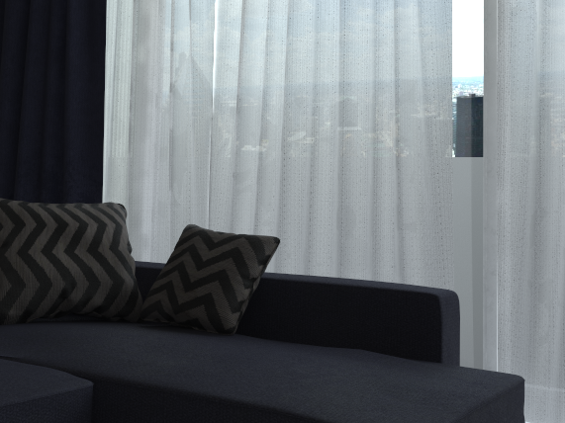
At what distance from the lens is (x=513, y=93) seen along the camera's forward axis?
3.20 meters

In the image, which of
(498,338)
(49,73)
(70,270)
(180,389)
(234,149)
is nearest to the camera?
(180,389)

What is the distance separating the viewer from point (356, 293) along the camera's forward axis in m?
2.85

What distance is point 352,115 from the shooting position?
3.56 m

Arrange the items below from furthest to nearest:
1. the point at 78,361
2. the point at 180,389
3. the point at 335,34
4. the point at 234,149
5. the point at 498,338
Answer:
the point at 234,149, the point at 335,34, the point at 498,338, the point at 78,361, the point at 180,389

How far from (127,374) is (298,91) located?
1752mm

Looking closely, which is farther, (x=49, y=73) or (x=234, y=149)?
(x=49, y=73)

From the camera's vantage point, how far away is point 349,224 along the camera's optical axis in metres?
3.56

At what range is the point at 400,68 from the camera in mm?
3422

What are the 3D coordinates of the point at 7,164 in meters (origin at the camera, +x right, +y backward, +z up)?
(-1.43, -4.45, 0.24)

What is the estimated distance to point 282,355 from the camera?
8.27 feet

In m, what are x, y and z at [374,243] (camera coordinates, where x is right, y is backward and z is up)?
(0.36, -3.50, -0.12)

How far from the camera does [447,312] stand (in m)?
2.75

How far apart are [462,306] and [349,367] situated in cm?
115

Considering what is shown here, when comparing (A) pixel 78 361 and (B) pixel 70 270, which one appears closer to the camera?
(A) pixel 78 361

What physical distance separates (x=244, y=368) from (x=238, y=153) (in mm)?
1604

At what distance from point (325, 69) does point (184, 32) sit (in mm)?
769

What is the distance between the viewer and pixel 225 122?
3891 mm

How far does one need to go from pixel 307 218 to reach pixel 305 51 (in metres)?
0.71

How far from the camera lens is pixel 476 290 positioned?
343cm

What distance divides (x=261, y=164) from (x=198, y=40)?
682mm

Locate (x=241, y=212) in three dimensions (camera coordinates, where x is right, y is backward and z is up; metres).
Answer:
(-0.18, -3.82, 0.00)

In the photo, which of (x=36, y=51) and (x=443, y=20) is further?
(x=36, y=51)
